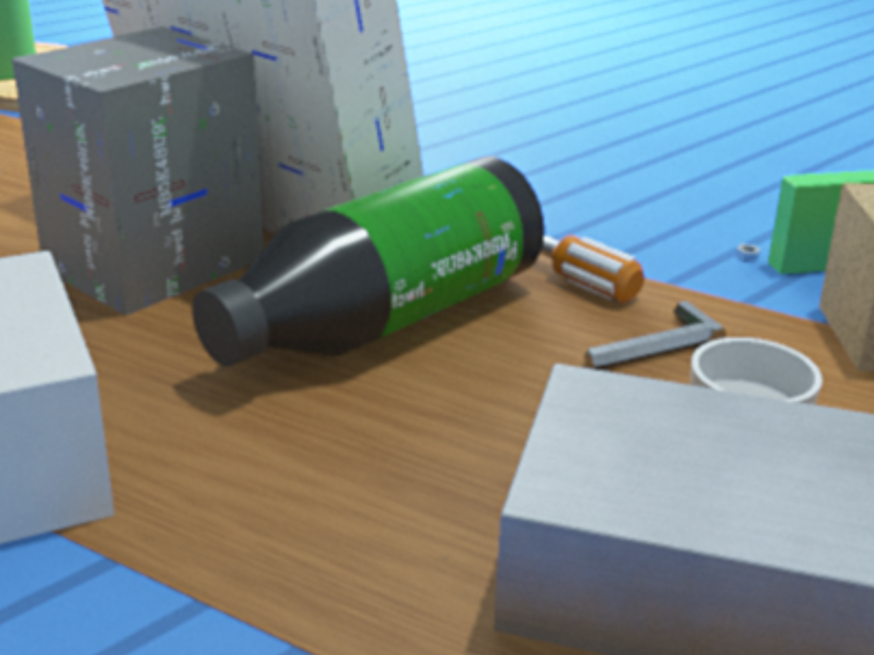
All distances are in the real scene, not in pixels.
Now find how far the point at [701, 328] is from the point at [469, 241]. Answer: 10.3 centimetres
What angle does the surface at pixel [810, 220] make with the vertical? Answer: 0°
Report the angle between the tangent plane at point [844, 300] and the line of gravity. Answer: 0°
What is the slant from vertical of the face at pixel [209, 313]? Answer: 0°
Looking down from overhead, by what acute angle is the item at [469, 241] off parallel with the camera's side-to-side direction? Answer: 45°
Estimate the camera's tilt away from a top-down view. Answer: 61°
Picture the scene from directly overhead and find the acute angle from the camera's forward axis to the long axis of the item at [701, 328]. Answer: 64°
